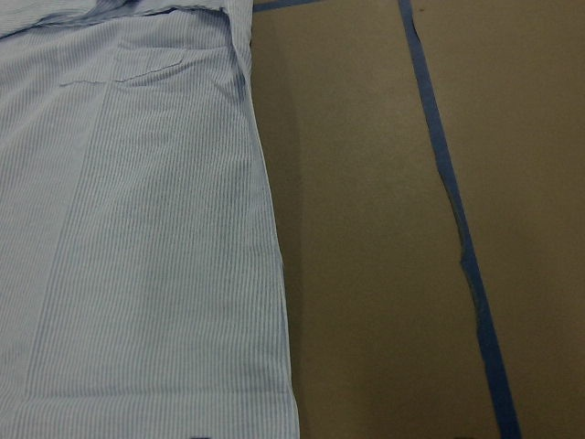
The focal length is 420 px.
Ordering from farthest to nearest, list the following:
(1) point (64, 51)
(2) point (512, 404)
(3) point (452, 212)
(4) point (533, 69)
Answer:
(1) point (64, 51) > (4) point (533, 69) > (3) point (452, 212) > (2) point (512, 404)

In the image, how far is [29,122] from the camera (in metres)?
0.345

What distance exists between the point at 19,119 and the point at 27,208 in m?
0.094

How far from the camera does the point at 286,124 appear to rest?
313mm

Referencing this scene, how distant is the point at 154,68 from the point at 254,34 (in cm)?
8.9

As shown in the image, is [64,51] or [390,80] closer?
[390,80]

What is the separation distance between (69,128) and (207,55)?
0.416 feet

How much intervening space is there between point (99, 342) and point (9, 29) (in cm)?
33.3

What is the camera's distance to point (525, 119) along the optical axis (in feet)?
0.940

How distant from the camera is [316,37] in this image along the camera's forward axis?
0.349 metres

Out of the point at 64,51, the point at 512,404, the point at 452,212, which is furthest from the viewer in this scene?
the point at 64,51

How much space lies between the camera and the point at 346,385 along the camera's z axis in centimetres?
22.9

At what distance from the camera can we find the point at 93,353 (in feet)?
0.830

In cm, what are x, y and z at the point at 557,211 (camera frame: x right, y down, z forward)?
(15.9, -0.4, 25.5)

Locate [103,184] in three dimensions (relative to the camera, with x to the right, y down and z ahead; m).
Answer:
(-0.140, -0.025, 0.312)

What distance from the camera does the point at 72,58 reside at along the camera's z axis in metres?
0.373

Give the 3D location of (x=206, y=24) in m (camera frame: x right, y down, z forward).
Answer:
(-0.076, -0.168, 0.366)

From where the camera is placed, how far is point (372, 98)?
1.024ft

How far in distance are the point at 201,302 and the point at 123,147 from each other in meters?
0.145

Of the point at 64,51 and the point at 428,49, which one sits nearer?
the point at 428,49

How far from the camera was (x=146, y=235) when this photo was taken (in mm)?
285

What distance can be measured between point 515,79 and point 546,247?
129 mm
